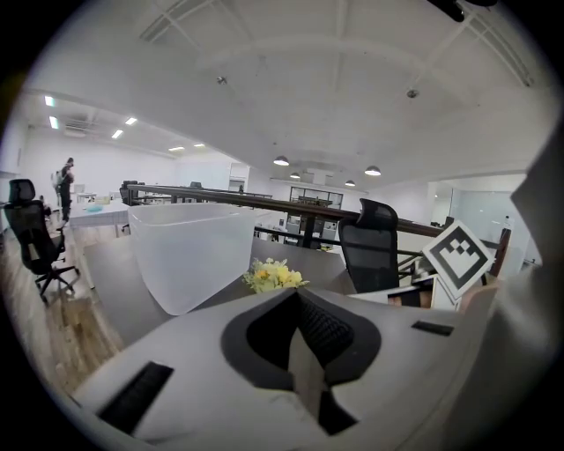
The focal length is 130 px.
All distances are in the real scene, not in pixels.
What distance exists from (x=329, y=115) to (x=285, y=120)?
1.31 meters

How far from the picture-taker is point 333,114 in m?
2.87

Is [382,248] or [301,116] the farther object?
[301,116]

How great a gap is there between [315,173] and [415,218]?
462.5 centimetres

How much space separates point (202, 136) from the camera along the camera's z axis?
8.747 feet

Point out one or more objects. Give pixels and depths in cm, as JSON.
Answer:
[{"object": "flowers", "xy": [274, 276], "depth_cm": 35.3}]

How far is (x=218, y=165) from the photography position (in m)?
4.90

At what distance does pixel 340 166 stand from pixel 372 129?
275.1cm

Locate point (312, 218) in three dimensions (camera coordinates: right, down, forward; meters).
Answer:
(0.141, -0.033, 0.890)

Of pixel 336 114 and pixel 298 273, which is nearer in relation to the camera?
pixel 298 273

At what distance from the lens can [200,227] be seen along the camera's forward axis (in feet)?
0.82

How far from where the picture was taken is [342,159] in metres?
5.19

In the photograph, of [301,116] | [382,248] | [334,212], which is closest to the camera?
[382,248]

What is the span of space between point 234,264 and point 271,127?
15.645 feet

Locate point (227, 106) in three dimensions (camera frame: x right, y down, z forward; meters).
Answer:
(-1.616, -2.963, 2.514)

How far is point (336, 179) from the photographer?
647.4 centimetres

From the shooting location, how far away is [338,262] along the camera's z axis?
2.207ft

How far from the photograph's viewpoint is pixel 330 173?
614.0cm
